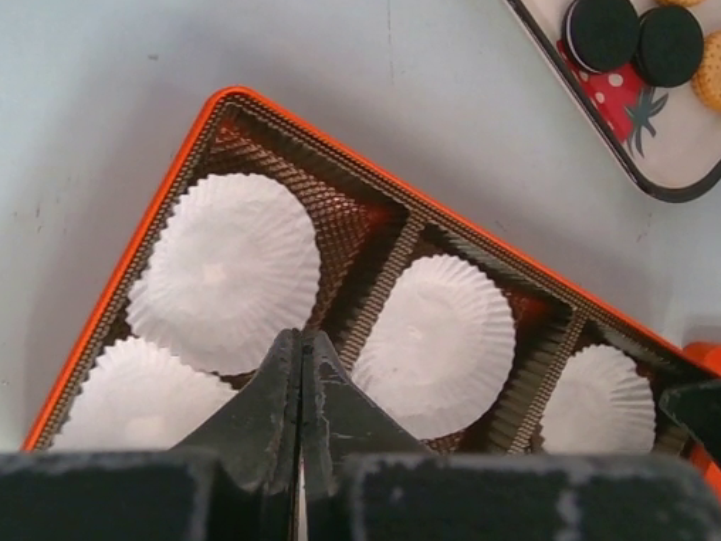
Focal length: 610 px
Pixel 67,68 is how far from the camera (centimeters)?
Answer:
26.8 cm
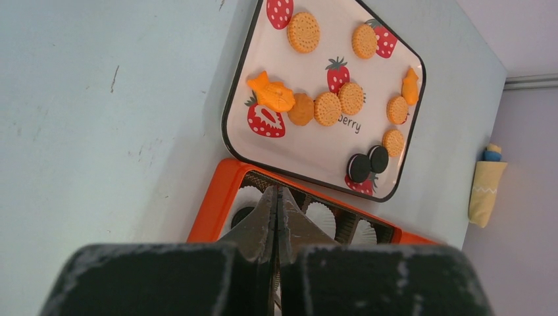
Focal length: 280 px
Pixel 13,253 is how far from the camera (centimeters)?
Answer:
23.2 cm
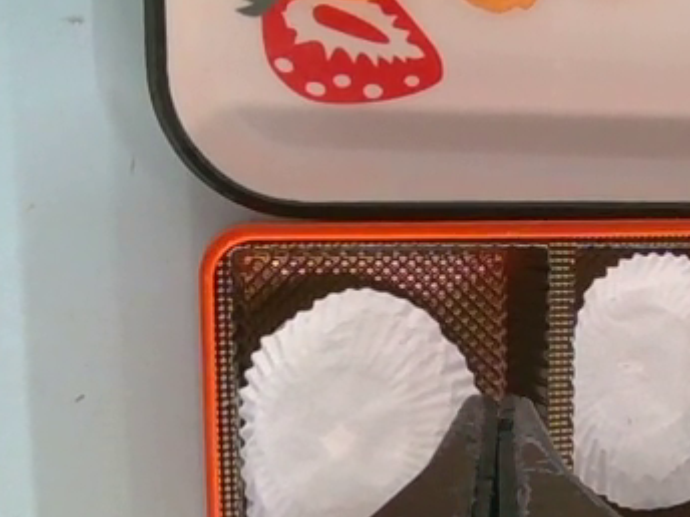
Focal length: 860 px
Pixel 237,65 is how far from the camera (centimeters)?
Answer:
29.0 cm
